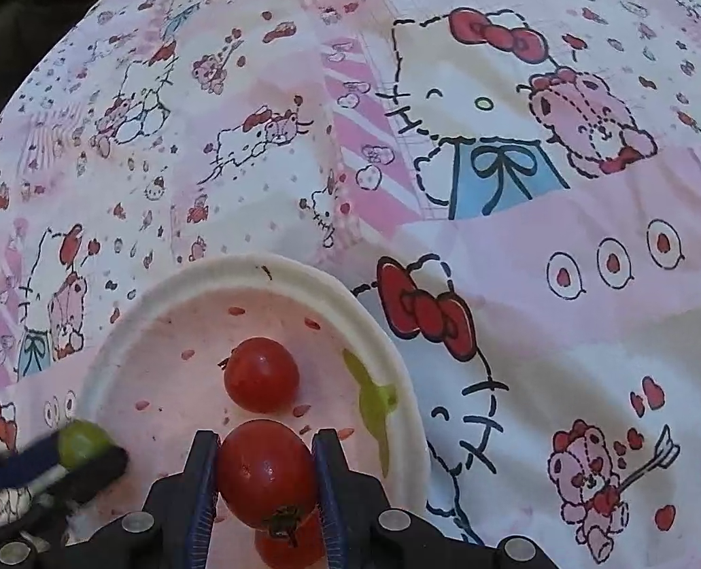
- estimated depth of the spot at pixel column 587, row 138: 148 millimetres
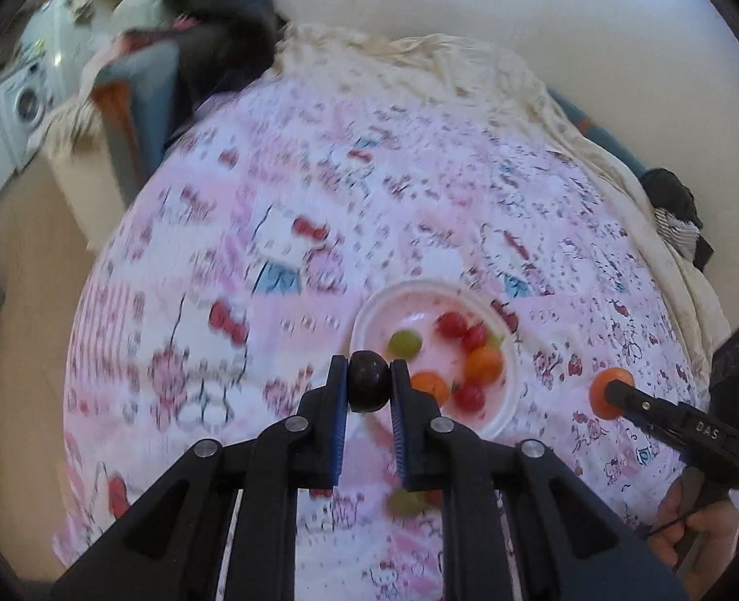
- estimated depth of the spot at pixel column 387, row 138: 535 millimetres
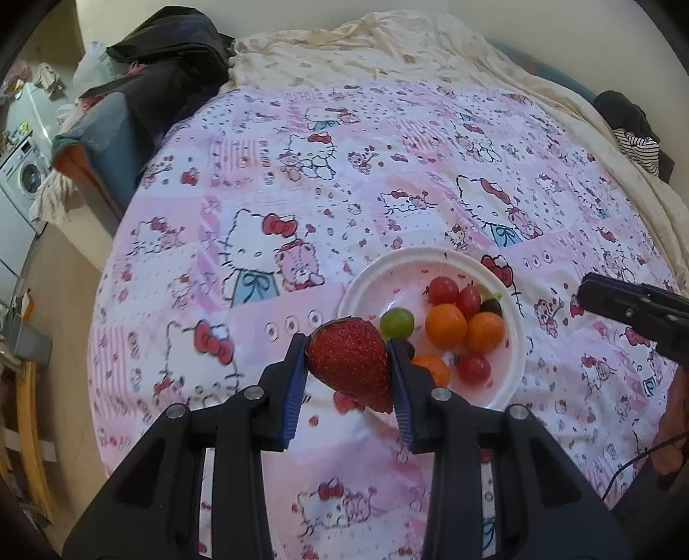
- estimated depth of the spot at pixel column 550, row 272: 279 millimetres
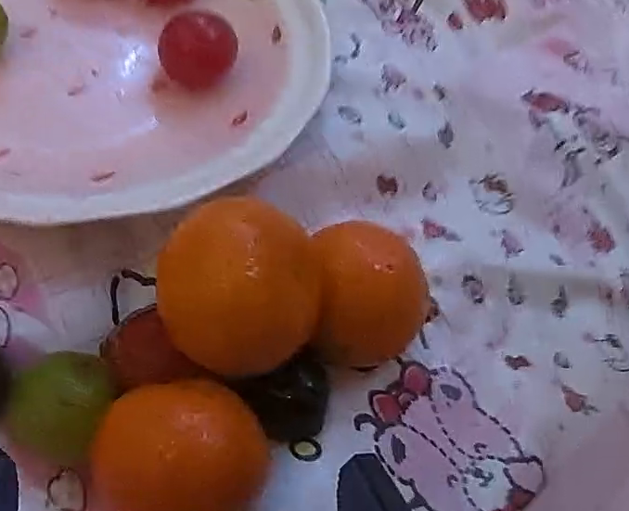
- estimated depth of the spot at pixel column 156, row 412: 119 millimetres
